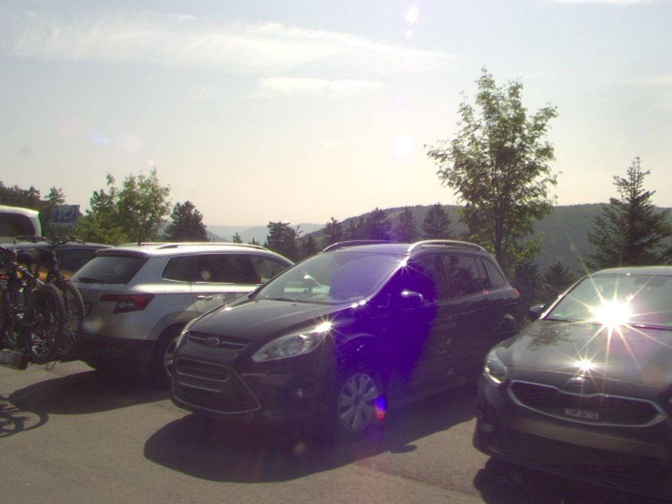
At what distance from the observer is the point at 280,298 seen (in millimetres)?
5414

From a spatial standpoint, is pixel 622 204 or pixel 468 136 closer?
pixel 468 136

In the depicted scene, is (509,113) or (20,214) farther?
(20,214)

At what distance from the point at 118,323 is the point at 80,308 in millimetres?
630

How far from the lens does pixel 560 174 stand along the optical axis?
9.80m

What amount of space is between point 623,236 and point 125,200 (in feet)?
58.5

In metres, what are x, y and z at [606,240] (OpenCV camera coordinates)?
(9.31, -0.37, 19.36)

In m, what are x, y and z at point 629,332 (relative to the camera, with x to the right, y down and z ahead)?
(2.01, 0.53, 3.85)

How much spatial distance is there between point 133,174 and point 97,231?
16796 mm

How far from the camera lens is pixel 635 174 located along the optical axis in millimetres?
19207

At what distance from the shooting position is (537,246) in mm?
10093

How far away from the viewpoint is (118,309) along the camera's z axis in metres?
6.44

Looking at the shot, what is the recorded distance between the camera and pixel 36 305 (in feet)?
19.7

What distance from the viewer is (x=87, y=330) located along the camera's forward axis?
6258 millimetres

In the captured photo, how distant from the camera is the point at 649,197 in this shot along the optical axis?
18797 millimetres

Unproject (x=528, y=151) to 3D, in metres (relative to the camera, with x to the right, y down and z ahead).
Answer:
(3.30, -1.65, 9.69)

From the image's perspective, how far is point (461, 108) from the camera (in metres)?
9.87

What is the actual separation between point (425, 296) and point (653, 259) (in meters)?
15.8

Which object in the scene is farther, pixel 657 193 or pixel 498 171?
pixel 657 193

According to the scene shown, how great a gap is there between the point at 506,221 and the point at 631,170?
1178 centimetres

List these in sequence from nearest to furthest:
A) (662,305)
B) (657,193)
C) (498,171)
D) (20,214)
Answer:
(662,305) < (498,171) < (657,193) < (20,214)

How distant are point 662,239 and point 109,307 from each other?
18278 millimetres

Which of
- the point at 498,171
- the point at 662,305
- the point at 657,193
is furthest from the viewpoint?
the point at 657,193
